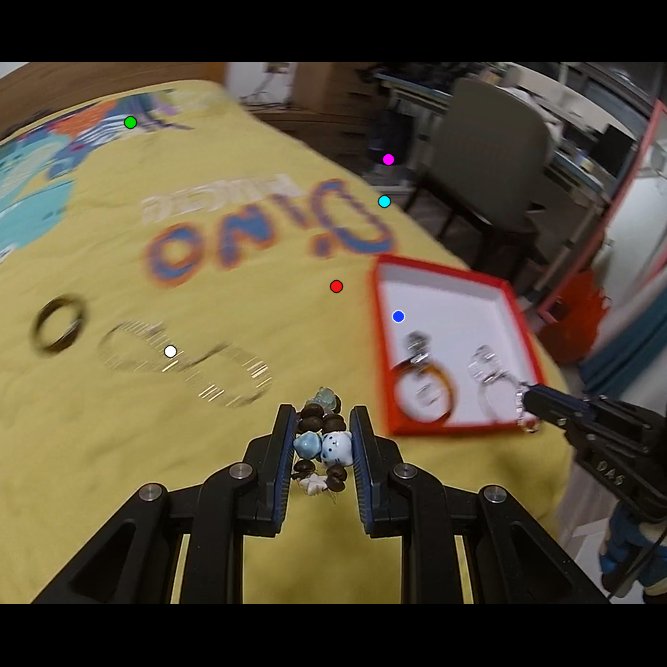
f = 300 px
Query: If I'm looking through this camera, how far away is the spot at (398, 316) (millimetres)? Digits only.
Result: 338
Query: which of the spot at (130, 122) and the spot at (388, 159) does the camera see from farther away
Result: spot at (388, 159)
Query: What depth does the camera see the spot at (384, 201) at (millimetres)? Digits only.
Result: 546
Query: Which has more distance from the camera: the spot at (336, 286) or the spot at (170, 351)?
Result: spot at (336, 286)
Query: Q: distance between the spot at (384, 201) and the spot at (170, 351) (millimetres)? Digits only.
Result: 481
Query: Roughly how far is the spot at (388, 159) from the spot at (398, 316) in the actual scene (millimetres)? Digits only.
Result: 1545
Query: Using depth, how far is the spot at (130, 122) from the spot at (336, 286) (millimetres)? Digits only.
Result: 1077
